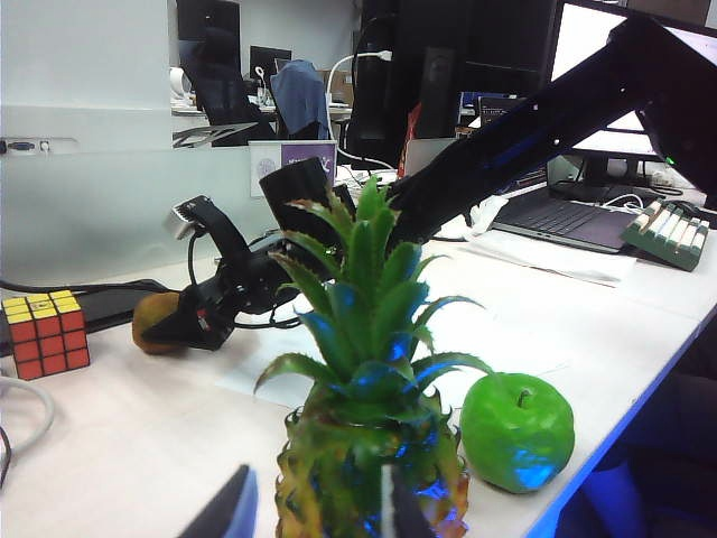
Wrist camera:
A curtain drawn across the picture starting from the left side would cover which first, the apple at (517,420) or the puzzle cube at (46,322)? -> the puzzle cube
Suppose a straight sweep across the picture passes the apple and then the pineapple. Does it end on the left or right side? -> left
Consider two statements: the pineapple is to the right of the puzzle cube at (46,322), and the pineapple is to the left of the puzzle cube at (46,322). Which statement holds, the second claim or the first claim? -> the first claim
Pulled directly away from the camera, would the pineapple lead the way ahead of the apple? -> no
With equal real widths, which would appear wider in the image: the pineapple or the apple? -> the pineapple
